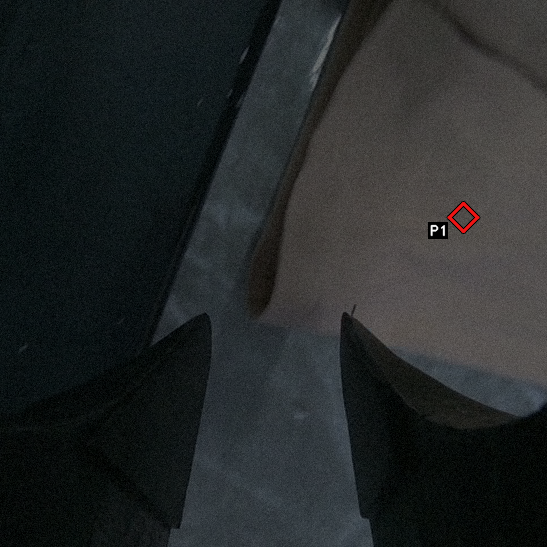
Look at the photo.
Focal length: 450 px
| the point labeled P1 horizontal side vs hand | right |
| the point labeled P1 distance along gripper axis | 2.1 inches |
